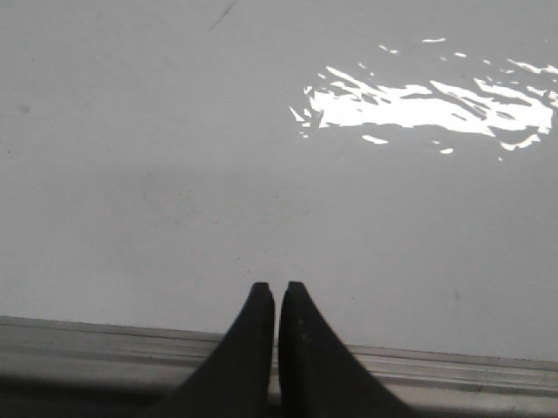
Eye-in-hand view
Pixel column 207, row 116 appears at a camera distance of 17.2 centimetres.
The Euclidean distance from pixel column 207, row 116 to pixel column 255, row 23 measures 4.4 centimetres.
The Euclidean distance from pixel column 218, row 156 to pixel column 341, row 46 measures 7.0 centimetres.
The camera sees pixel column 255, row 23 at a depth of 17.8 centimetres.
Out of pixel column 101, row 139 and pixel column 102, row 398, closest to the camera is pixel column 102, row 398.
